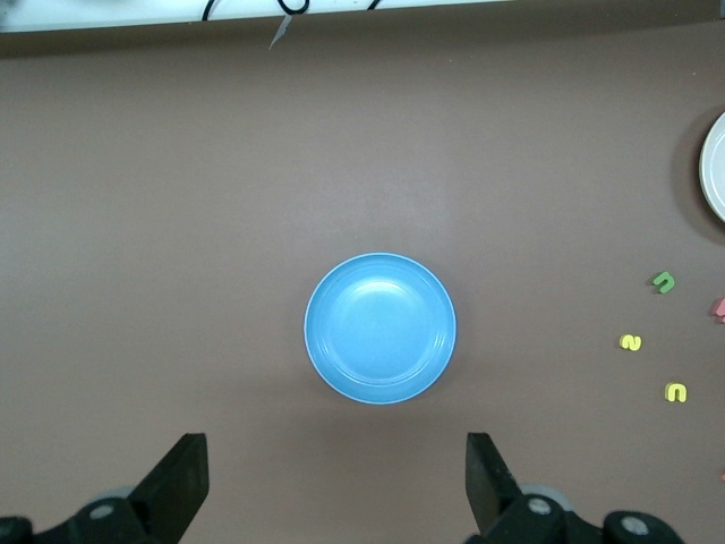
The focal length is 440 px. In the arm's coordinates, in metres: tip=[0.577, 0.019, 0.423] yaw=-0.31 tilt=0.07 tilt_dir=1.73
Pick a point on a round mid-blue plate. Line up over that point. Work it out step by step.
Round mid-blue plate: pixel (381, 316)
Spot straight below the gripper: (368, 314)
Gap right in the image ≈ 0.017 m
Gap up in the image ≈ -0.003 m
Image right, in the arm's axes = (cos(yaw), sin(yaw)) = (cos(-0.31), sin(-0.31)) = (0.952, -0.305)
Image up, in the arm's axes = (-sin(yaw), cos(yaw)) = (0.305, 0.952)
Move = gap right * image right + gap up * image up = 0.017 * (0.952, -0.305) + (-0.003) * (0.305, 0.952) = (0.015, -0.008) m
Target = tip + move = (0.577, 0.019) + (0.015, -0.008) = (0.592, 0.011) m
Distance to move = sqrt(0.015^2 + (-0.008)^2) = 0.017 m
Lined up to begin with (within 0.02 m)? 0.017 < 0.02, so yes
